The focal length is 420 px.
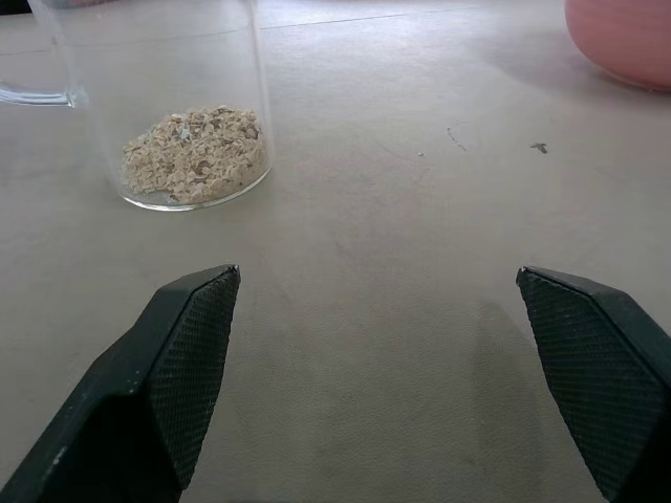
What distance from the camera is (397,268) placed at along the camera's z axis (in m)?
0.128

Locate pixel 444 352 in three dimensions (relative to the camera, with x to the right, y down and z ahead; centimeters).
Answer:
(2.6, 2.6, 10.6)

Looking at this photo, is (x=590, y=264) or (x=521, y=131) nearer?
(x=590, y=264)

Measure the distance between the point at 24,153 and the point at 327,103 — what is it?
0.454 feet

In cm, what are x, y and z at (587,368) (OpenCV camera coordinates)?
(4.3, 2.1, 7.3)

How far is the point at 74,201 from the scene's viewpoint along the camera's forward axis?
15.5 centimetres

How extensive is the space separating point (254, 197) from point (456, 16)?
24.9 cm

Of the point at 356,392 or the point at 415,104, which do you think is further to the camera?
the point at 415,104

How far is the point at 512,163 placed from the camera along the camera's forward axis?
0.561ft

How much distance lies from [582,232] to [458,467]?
0.092 metres

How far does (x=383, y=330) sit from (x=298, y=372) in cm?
2.5

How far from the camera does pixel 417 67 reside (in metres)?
0.245

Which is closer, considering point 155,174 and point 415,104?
point 155,174

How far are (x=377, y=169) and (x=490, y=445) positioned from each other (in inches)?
4.35

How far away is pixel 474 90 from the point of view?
222 millimetres

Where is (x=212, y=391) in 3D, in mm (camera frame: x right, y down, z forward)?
(-25, 28, 81)

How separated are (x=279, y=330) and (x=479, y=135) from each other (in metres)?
0.132

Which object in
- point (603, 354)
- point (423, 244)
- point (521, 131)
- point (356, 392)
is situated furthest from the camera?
point (521, 131)

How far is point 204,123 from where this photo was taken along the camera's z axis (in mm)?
147

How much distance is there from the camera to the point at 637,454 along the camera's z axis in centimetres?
6.0

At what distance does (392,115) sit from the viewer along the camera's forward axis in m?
0.202

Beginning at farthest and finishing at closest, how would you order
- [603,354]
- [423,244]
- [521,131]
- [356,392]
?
[521,131] → [423,244] → [356,392] → [603,354]

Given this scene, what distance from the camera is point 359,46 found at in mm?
268
